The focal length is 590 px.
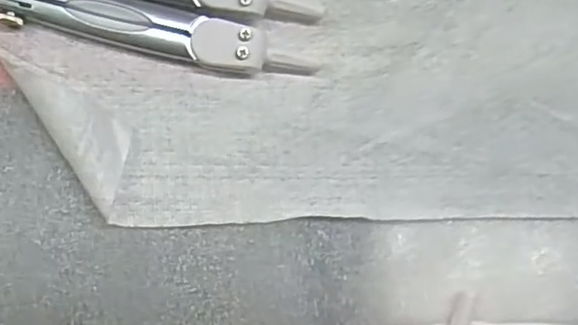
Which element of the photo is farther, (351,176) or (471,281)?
(471,281)

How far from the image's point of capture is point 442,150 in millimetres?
216

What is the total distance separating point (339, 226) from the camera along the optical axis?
0.200 meters

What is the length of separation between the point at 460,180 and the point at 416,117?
1.11 inches

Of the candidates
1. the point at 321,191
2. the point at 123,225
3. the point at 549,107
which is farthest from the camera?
the point at 549,107

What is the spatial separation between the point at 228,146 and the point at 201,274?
4.0 cm

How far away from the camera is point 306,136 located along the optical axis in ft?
0.639

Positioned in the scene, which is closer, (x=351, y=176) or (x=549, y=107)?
(x=351, y=176)

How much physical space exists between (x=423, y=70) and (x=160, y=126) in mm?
93

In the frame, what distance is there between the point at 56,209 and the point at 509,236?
0.159 meters

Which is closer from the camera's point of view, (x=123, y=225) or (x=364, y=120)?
(x=123, y=225)

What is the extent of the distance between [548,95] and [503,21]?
1.20 inches

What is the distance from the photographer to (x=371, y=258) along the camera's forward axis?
0.206 meters

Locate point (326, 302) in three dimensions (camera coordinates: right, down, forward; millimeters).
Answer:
(10, 44, 191)

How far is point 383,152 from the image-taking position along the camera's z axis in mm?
207

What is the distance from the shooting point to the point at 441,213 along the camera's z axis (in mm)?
216

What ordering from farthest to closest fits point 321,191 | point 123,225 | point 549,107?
1. point 549,107
2. point 321,191
3. point 123,225

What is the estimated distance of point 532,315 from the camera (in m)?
0.229

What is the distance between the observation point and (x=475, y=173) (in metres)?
0.221

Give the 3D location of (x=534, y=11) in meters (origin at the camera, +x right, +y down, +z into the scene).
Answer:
(0.082, -0.052, 0.221)

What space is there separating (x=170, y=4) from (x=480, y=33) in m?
0.107

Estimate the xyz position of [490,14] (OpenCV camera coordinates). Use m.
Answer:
(0.067, -0.051, 0.216)

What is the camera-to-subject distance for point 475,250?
0.738 ft
